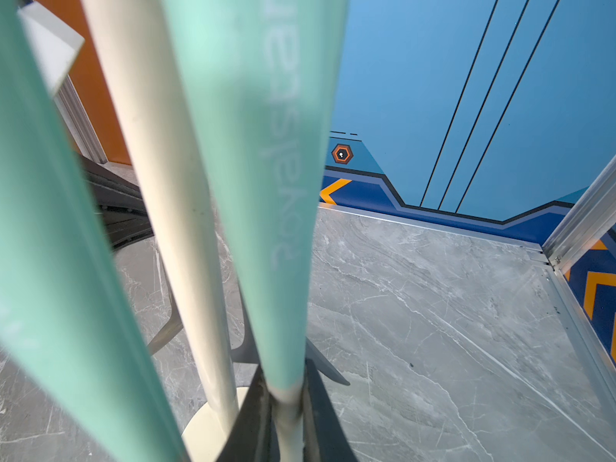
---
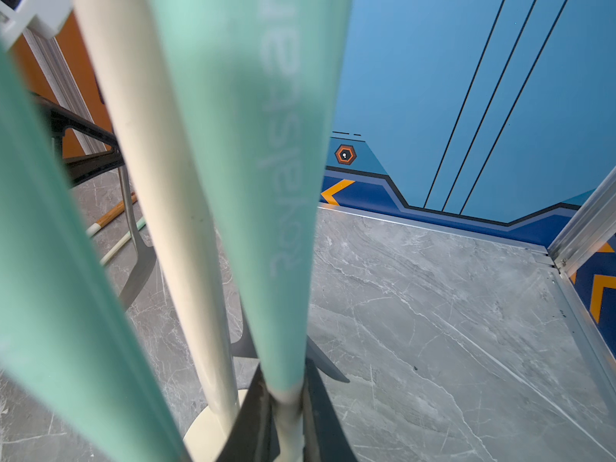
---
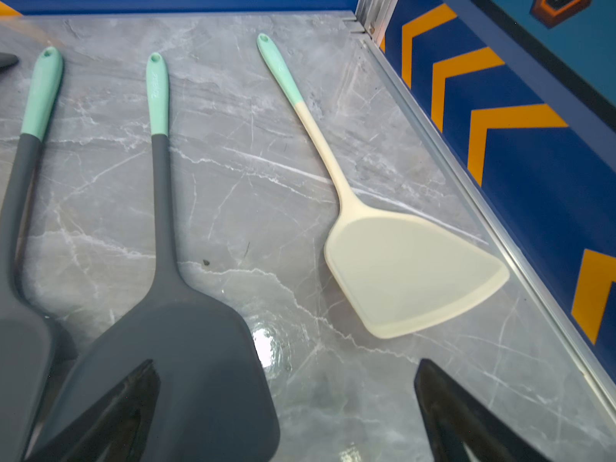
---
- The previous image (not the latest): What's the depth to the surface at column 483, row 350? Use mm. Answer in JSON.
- {"value_mm": 396}
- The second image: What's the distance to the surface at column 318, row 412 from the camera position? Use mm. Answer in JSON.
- {"value_mm": 71}
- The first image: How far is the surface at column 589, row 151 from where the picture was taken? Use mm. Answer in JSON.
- {"value_mm": 478}
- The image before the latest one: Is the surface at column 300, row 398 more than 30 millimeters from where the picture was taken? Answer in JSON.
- {"value": true}
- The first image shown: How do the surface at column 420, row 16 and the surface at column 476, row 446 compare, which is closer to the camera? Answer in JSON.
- {"value": "surface at column 476, row 446"}
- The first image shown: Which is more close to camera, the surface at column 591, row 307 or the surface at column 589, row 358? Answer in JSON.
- {"value": "surface at column 589, row 358"}
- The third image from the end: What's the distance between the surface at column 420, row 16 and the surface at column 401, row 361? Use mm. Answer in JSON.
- {"value_mm": 486}
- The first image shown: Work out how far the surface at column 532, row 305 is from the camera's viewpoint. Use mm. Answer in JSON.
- {"value_mm": 461}
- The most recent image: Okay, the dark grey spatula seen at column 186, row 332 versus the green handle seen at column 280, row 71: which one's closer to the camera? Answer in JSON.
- {"value": "dark grey spatula"}
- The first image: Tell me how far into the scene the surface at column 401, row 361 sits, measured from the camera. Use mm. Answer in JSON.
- {"value_mm": 376}
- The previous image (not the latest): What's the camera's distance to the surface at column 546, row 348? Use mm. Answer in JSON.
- {"value_mm": 408}
